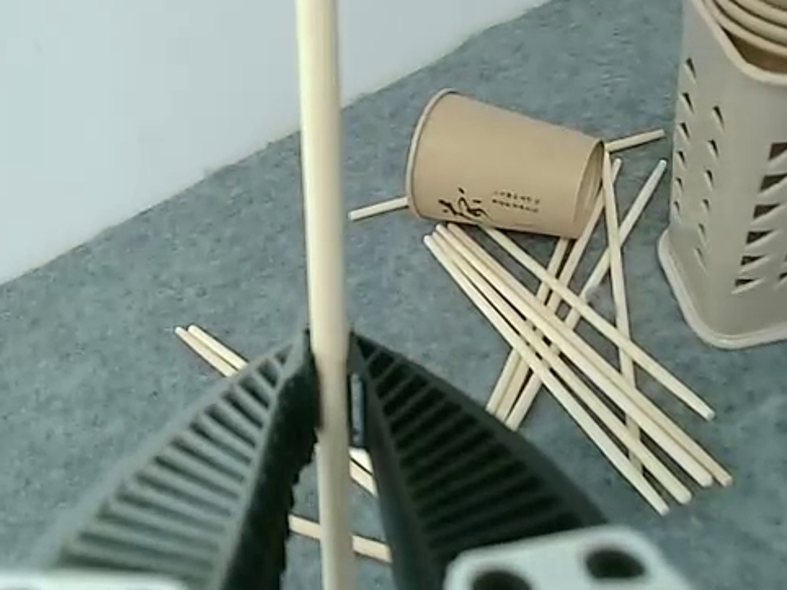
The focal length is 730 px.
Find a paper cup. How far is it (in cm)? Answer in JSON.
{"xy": [461, 175], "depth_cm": 39.9}
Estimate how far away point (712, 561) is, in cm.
25.9
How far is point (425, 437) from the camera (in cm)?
10.0
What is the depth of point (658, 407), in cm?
30.7
